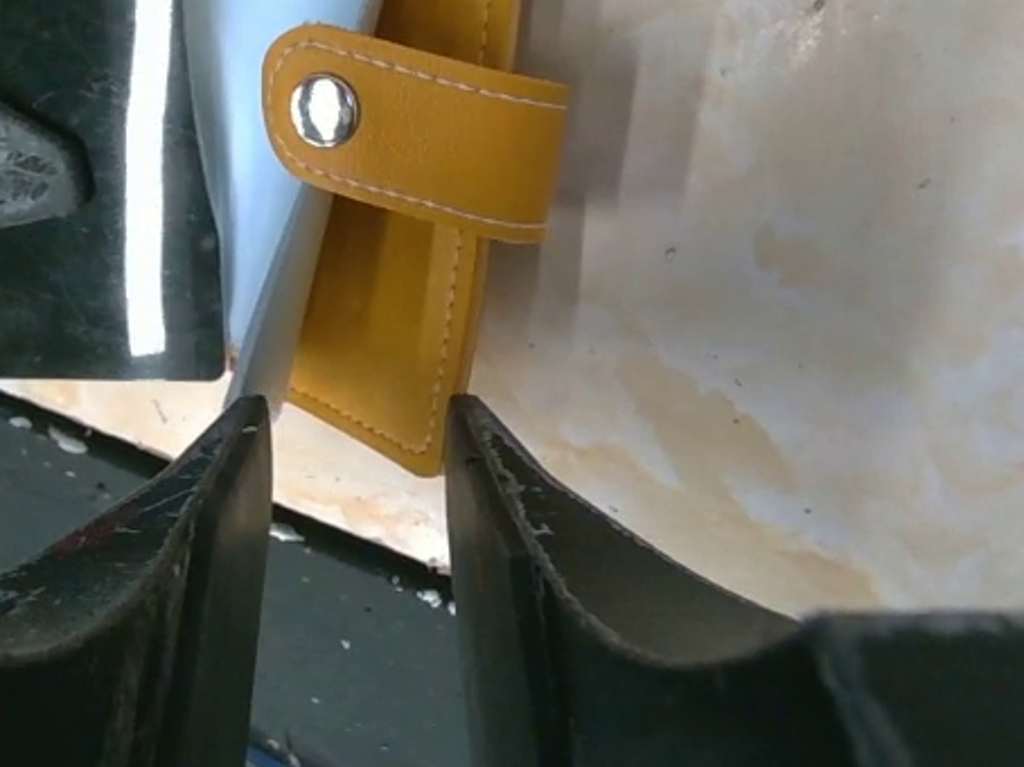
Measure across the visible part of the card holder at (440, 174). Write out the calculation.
True size ≈ 4.3 cm
Opposite edges: (272, 139), (564, 111)
Size in the image = sqrt((564 - 272)^2 + (139 - 111)^2) = 293 px
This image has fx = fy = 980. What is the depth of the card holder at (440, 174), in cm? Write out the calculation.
Depth = focal length * true size / size in the image = 980 * 4.3 / 293 = 14.4 cm
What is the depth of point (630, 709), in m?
0.046
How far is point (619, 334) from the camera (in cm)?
15.2
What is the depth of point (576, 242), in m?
0.152
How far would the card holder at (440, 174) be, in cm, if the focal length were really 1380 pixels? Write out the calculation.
Depth = focal length * true size / size in the image = 1380 * 4.3 / 293 = 20.3 cm
